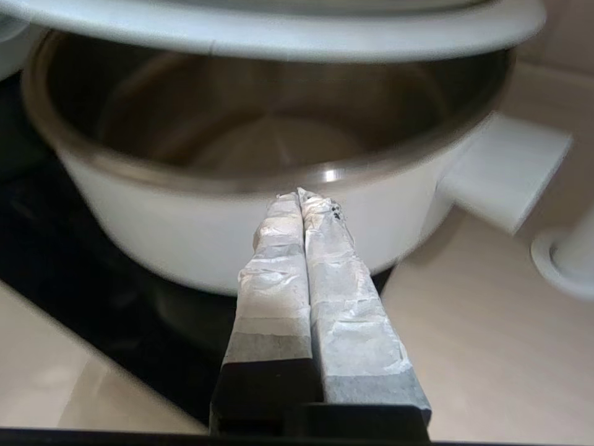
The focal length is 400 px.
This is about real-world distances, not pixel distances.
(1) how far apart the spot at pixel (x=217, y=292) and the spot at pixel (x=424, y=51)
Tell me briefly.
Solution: Somewhere around 0.194 m.
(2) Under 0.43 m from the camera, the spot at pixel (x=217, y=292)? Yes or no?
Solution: yes
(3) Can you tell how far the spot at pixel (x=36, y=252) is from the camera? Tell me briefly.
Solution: Approximately 0.300 m.
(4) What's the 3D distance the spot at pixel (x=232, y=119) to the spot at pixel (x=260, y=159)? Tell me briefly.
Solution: Approximately 0.066 m.
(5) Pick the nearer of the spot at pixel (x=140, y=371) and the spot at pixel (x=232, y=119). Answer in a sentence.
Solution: The closer one is the spot at pixel (x=140, y=371).
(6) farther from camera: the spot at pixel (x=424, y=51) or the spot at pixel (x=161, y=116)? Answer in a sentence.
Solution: The spot at pixel (x=161, y=116) lies farther out.
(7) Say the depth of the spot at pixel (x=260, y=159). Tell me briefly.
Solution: 0.353 m.
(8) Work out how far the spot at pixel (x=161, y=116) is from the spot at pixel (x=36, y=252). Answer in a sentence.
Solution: It comes to 0.164 m.
